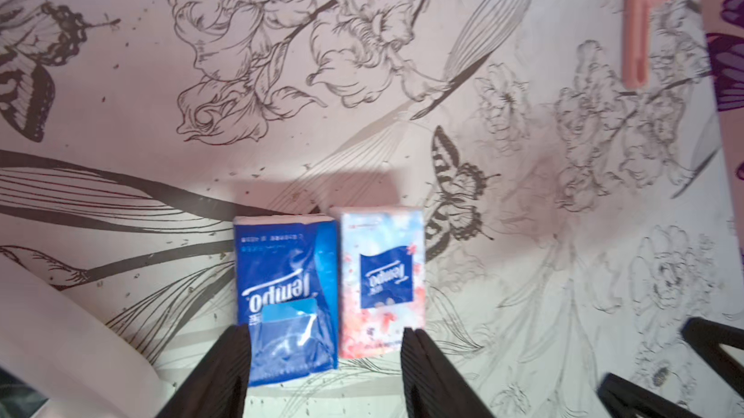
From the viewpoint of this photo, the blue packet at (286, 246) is 14.2 centimetres away.
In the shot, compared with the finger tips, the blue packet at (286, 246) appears higher.
